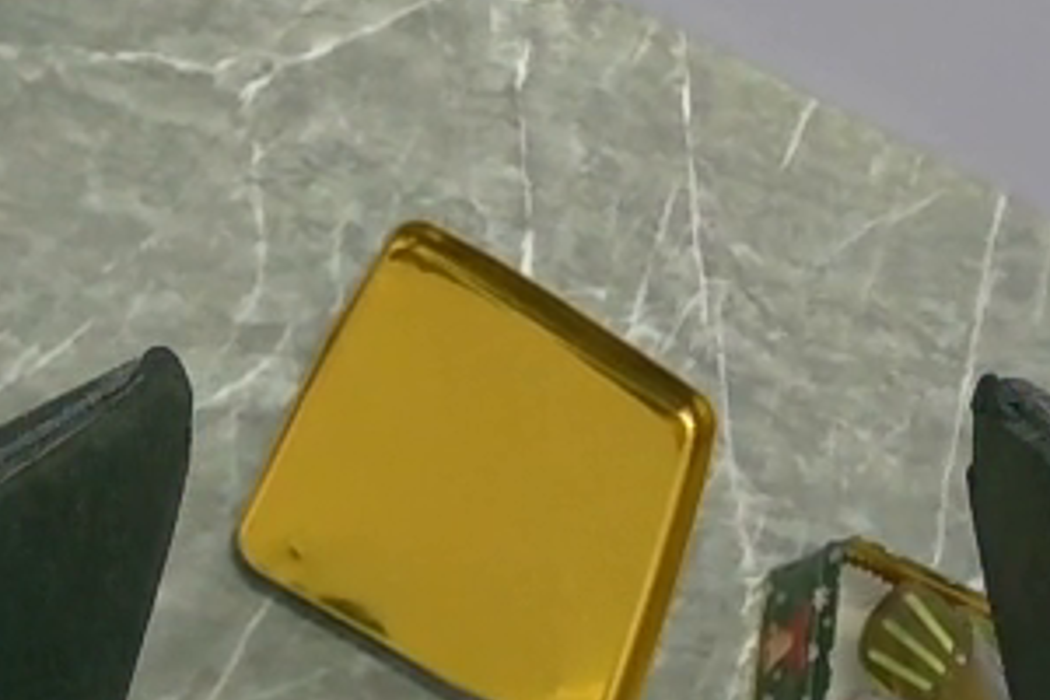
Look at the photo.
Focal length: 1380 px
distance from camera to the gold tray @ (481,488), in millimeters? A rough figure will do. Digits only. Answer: 566
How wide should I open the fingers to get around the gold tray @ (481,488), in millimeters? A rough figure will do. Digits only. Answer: 177
